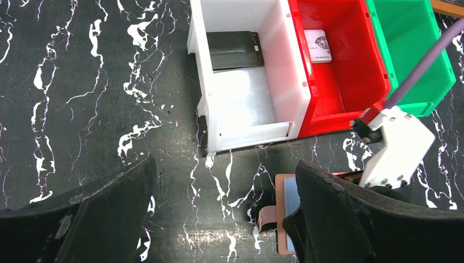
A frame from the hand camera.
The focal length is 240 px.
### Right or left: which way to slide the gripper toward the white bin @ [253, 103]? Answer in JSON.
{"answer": "right"}

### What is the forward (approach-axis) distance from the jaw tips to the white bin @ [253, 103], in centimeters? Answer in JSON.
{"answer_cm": 16.6}

